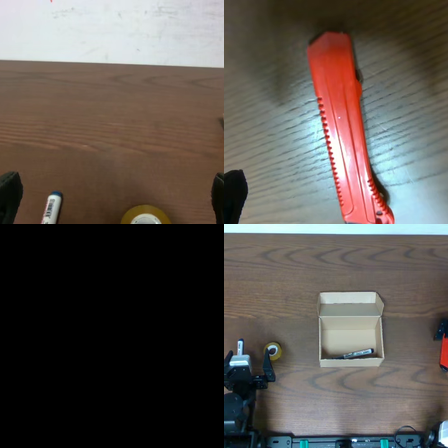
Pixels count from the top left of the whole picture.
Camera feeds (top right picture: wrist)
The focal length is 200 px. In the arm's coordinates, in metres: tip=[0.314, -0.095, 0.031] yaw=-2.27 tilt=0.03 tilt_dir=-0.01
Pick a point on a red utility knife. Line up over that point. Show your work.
Red utility knife: at (344, 130)
Going straight down, the gripper lands at: (346, 149)
Offset right in the image ≈ -0.002 m
Offset up in the image ≈ 0.013 m
Image right, in the arm's axes = (cos(yaw), sin(yaw)) = (cos(-2.27), sin(-2.27)) = (-0.644, -0.765)
Image up, in the arm's axes = (-sin(yaw), cos(yaw)) = (0.765, -0.644)
Move = offset right × image right + offset up × image up = -0.002 × (-0.644, -0.765) + 0.013 × (0.765, -0.644) = (0.011, -0.007) m
New position = tip + move = (0.314, -0.095) + (0.011, -0.007) = (0.325, -0.102) m
Length of the move = √(0.011² + (-0.007)²) = 0.013 m
Lined up already (within 0.02 m)? 0.013 < 0.02, so yes
